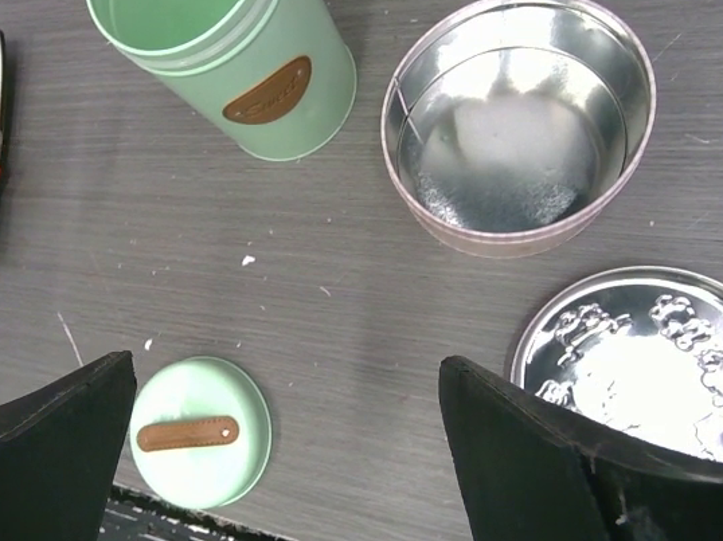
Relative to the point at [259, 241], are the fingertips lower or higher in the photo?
lower
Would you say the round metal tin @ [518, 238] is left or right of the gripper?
right
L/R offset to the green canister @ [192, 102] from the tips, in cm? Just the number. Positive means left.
+6
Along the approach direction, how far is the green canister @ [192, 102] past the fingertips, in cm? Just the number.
20
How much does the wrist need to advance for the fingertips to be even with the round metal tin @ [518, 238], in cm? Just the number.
12
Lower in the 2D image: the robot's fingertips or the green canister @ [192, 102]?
the robot's fingertips
